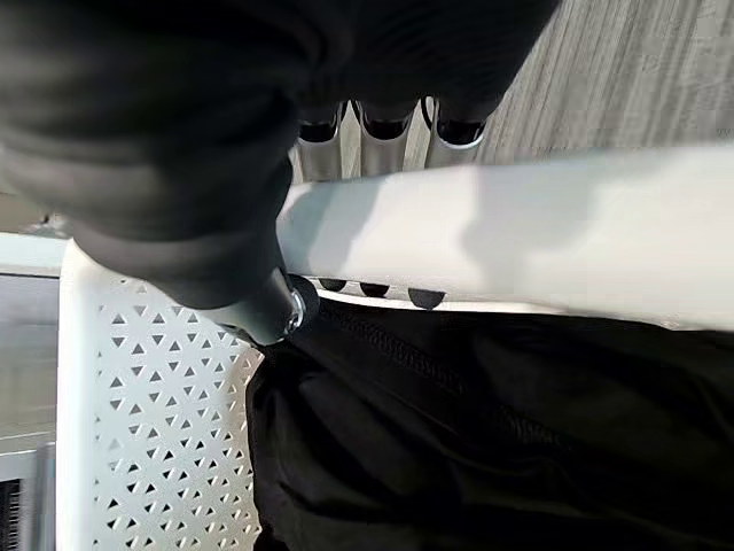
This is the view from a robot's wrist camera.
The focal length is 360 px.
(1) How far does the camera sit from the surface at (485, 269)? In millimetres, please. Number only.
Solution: 72
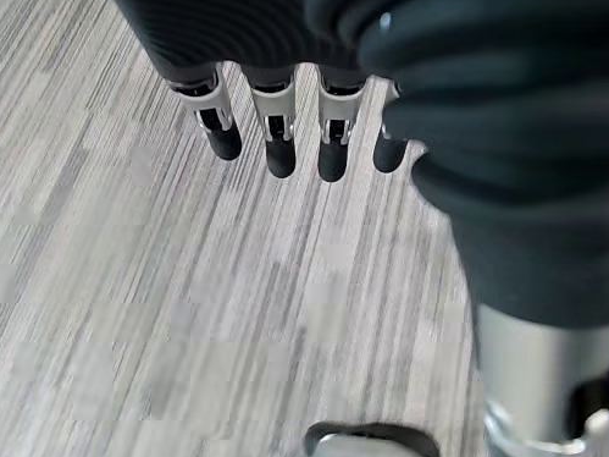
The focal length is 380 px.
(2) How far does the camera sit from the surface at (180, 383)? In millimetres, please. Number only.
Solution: 543
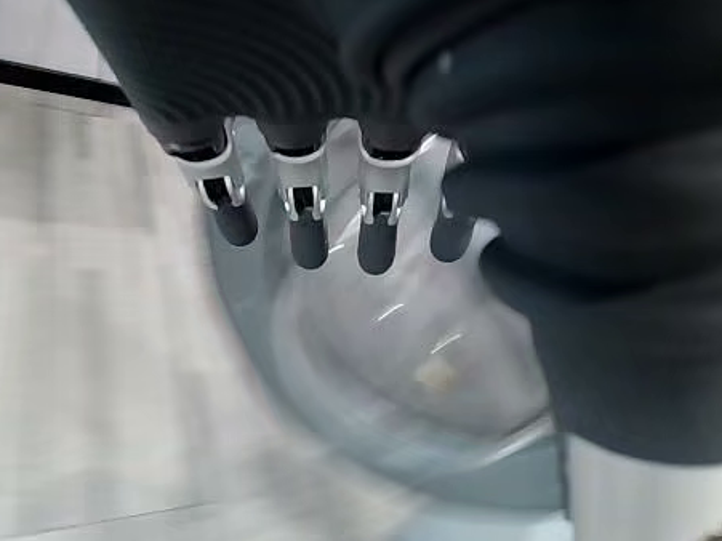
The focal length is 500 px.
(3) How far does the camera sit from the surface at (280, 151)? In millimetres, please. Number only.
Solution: 150
